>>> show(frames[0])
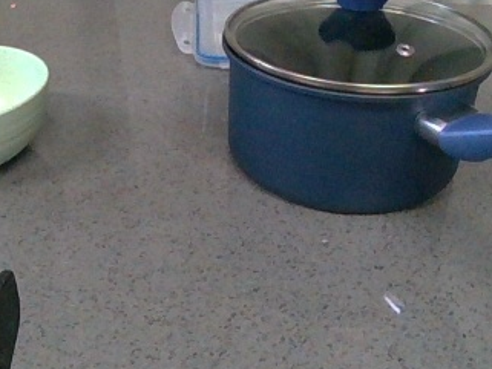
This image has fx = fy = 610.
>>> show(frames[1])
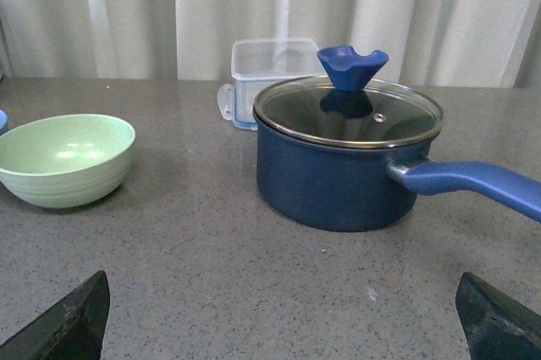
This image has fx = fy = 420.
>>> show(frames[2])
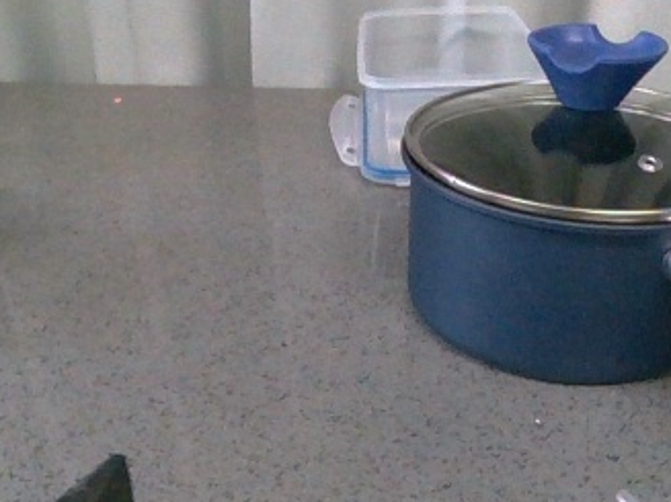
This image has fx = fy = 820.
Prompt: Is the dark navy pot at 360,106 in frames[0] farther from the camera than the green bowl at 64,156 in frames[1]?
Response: no

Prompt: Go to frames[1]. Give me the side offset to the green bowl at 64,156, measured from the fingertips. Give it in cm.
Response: 20.5 cm to the left

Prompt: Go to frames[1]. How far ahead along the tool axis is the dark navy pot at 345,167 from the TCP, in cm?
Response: 22.5 cm

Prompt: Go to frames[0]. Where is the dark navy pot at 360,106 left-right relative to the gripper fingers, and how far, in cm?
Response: 7.5 cm to the right

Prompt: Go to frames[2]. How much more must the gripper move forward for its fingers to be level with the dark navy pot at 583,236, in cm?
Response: 22.2 cm

